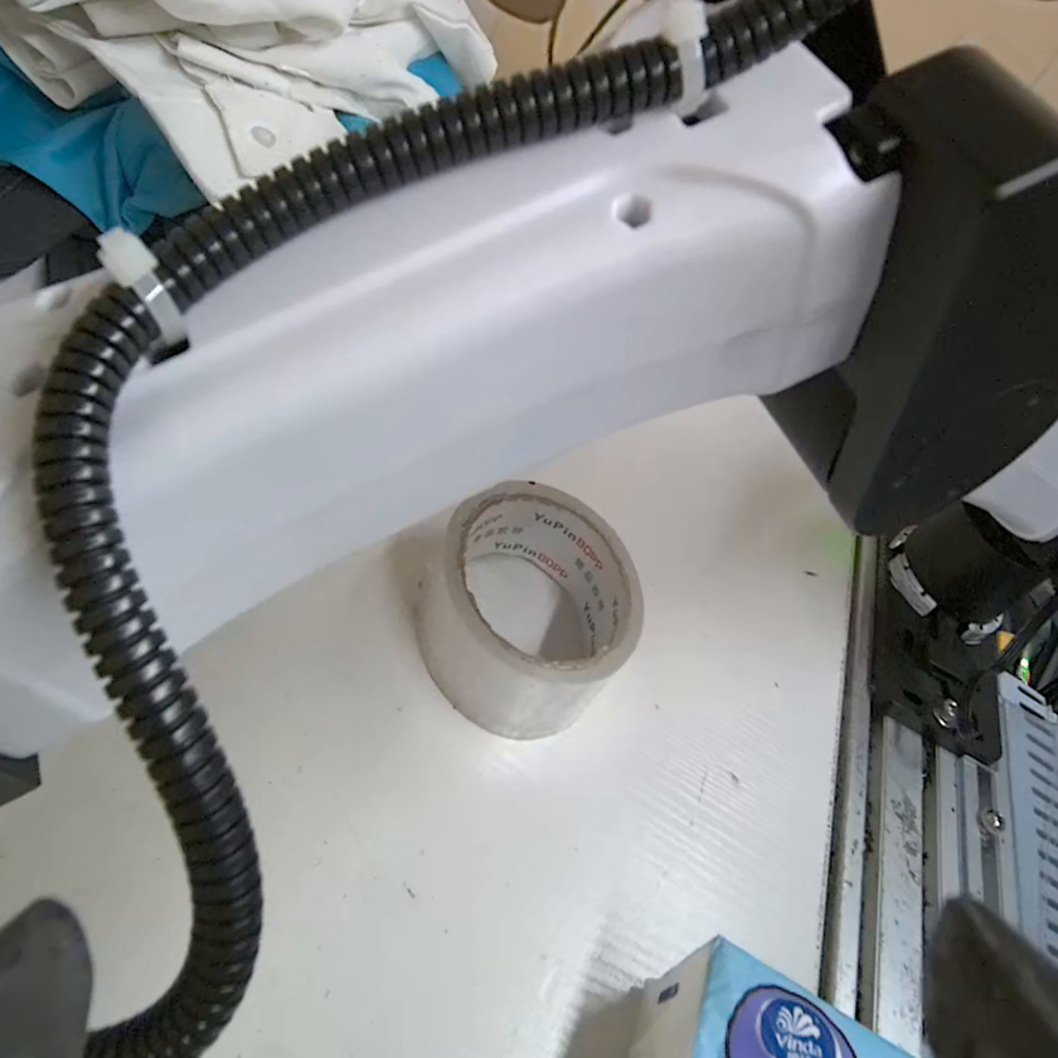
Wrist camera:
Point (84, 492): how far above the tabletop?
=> 21.9 centimetres
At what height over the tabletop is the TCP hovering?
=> 22.0 centimetres
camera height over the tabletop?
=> 31.8 centimetres
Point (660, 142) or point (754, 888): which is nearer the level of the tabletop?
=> point (754, 888)
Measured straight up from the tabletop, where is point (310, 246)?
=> 23.8 centimetres
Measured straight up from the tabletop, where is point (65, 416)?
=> 22.2 centimetres
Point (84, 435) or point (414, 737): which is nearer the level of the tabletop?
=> point (414, 737)
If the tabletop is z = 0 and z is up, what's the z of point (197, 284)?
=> 23.3 centimetres
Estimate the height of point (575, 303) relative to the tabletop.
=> 24.3 centimetres
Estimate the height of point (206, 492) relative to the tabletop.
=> 21.2 centimetres
